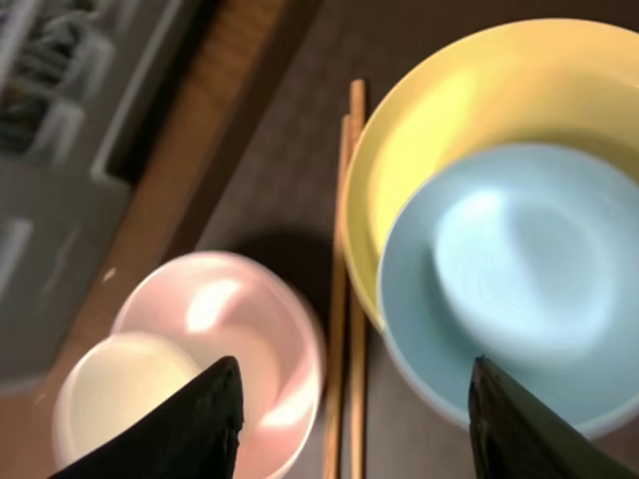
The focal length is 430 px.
For alignment with the yellow plate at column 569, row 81, is a left correction of the hand required? (Y/N)
N

In camera terms, does the TCP go up or down to point at the yellow plate? Answer in a sentence.
For pointing at the yellow plate, the required shift in the wrist image is up.

Robot, how far are your fingertips from the light blue bowl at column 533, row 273 (centimetres)? No need to be exact. Answer in a sentence.
Right now, the light blue bowl is 15 cm from the gripper tips.

How far to go forward till I'm level with the yellow plate (centimetres)? No need to be exact. Answer in a sentence.
Counting only the direction the gripper points, the yellow plate is ahead of the jaw tips by 15 cm.

